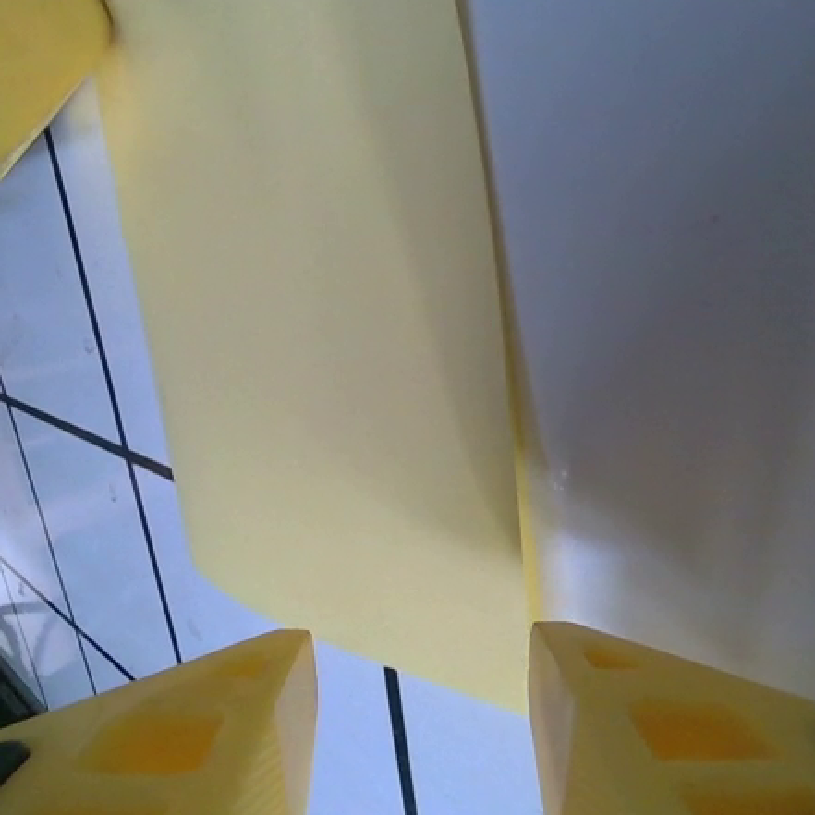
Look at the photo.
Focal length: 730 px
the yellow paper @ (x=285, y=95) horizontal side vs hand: Left.
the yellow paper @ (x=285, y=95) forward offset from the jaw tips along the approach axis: 0.051 m.
